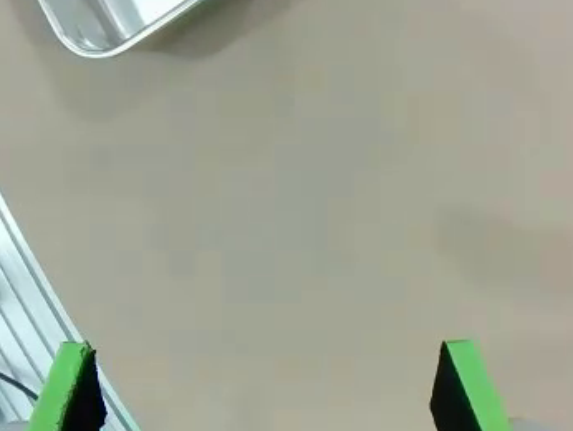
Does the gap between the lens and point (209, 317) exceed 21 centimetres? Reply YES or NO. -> YES.
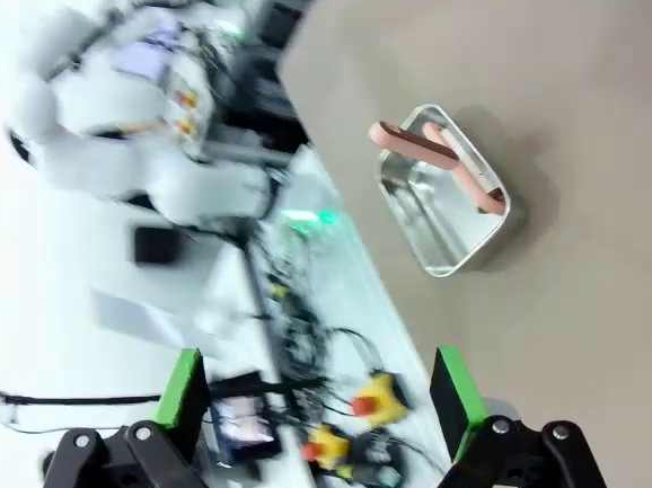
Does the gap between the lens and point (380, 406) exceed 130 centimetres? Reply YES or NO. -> NO.
